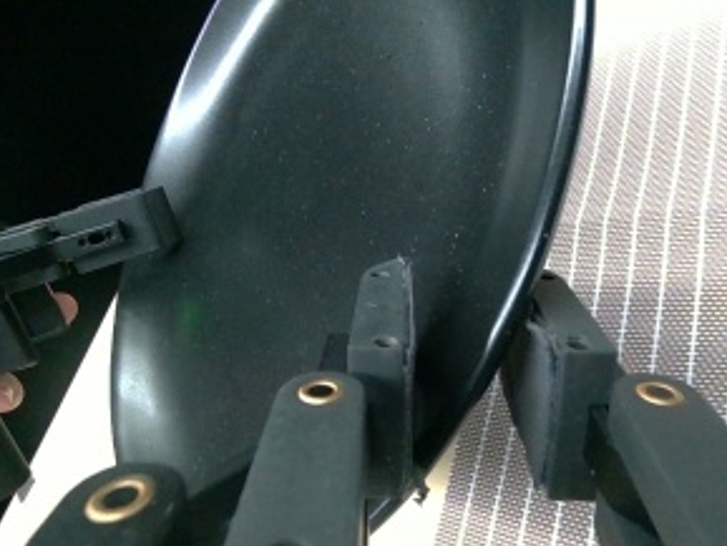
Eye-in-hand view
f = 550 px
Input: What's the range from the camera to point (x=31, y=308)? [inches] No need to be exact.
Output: 10
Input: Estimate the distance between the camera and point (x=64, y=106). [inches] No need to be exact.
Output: 51
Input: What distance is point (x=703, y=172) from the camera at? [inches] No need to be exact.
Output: 8
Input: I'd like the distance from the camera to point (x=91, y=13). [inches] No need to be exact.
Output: 52
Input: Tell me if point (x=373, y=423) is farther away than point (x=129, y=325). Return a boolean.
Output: False
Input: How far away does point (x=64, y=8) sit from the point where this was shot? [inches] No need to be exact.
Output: 51
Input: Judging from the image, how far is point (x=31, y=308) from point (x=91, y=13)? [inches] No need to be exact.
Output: 53
